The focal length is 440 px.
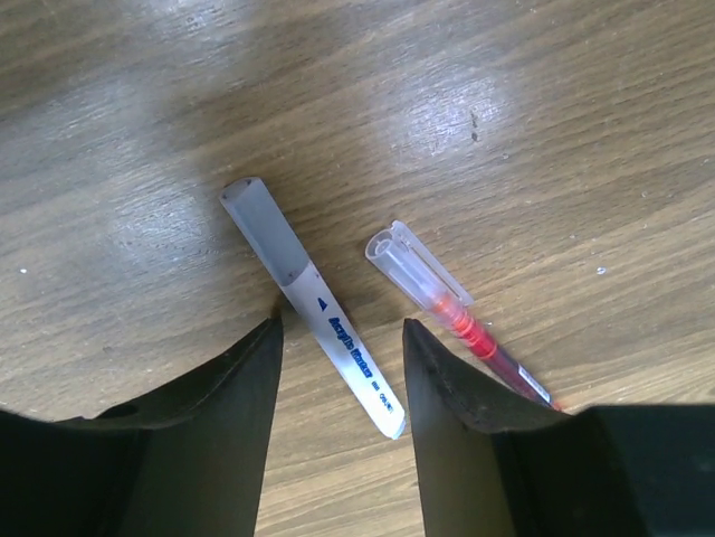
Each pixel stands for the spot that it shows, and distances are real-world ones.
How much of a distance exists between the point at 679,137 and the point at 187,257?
0.152 metres

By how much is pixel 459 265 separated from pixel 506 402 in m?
0.073

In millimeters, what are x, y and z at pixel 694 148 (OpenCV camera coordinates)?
(103, -39, 133)

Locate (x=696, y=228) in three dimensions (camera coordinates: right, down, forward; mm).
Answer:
(119, -16, 153)

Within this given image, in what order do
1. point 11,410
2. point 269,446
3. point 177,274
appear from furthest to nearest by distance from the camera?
1. point 269,446
2. point 11,410
3. point 177,274

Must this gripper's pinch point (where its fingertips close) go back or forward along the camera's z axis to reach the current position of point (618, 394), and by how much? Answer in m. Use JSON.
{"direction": "forward", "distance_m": 0.057}

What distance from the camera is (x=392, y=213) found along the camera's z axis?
13.1 cm

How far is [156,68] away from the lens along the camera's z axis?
0.100 m

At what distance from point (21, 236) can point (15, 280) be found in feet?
0.052

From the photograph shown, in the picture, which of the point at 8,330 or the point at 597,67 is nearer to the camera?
the point at 597,67

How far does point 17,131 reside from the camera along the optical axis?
0.104 metres

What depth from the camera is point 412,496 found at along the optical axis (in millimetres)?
234

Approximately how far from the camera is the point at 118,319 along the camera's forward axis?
139mm

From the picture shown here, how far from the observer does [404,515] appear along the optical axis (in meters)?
0.245

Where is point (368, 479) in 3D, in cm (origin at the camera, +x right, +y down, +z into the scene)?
(0.4, 10.2, 21.7)

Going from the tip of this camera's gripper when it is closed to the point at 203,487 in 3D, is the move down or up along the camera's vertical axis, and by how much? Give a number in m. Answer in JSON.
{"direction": "down", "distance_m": 0.019}

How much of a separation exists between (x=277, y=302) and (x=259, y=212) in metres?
0.035

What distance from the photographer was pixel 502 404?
3.02 inches

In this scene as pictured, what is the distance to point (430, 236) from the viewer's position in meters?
0.138

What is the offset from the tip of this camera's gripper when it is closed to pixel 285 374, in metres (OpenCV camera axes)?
(-0.022, 0.019, 0.016)

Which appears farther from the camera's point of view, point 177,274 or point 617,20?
point 177,274

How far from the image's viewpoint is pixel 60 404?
15.7 centimetres

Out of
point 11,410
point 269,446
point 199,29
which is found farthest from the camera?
point 269,446

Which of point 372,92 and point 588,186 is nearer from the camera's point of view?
point 372,92

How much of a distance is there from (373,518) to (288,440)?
0.302ft

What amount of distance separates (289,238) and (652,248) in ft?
0.421

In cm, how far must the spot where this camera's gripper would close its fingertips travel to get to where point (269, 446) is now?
7.7
